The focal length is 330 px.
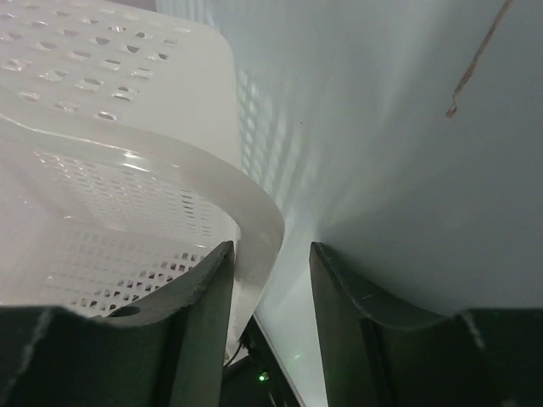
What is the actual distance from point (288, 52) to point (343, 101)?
0.109 ft

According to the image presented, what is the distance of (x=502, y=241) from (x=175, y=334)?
0.071 m

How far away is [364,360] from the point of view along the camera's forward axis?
0.062m

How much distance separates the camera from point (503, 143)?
64 millimetres

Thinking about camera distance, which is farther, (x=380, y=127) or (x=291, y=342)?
(x=291, y=342)

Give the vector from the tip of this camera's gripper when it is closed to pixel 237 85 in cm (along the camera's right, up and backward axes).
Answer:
(-1.8, 7.9, -2.0)

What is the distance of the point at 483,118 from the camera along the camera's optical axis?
0.066 metres

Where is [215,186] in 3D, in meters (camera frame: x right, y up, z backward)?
(-0.017, 0.005, -0.094)

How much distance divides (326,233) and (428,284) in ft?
0.175

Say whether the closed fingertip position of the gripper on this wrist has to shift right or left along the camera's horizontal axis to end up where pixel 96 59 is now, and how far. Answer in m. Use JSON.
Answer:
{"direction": "left", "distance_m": 0.062}

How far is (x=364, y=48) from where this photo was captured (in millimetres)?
86

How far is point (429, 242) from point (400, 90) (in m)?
0.042

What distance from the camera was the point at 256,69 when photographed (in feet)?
0.476

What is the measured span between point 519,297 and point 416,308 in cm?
2.3

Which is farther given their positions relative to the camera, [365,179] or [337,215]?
[337,215]

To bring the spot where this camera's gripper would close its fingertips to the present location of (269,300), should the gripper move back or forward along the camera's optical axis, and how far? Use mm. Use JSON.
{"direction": "forward", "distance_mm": 133}

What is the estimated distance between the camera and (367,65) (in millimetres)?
88

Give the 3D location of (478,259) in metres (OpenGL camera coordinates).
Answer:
(0.049, -0.013, -0.079)

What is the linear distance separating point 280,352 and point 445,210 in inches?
11.03

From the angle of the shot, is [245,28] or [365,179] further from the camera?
[245,28]

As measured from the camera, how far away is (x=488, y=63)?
0.061 m

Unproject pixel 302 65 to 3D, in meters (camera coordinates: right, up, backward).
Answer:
(0.009, 0.048, -0.114)

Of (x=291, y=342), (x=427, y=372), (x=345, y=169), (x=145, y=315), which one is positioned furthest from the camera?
(x=291, y=342)

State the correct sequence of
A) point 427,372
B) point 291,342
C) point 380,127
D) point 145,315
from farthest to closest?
point 291,342
point 380,127
point 145,315
point 427,372

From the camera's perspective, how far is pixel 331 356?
3.91 inches

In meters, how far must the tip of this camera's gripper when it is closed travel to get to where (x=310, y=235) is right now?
0.021

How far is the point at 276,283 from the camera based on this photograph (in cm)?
24.5
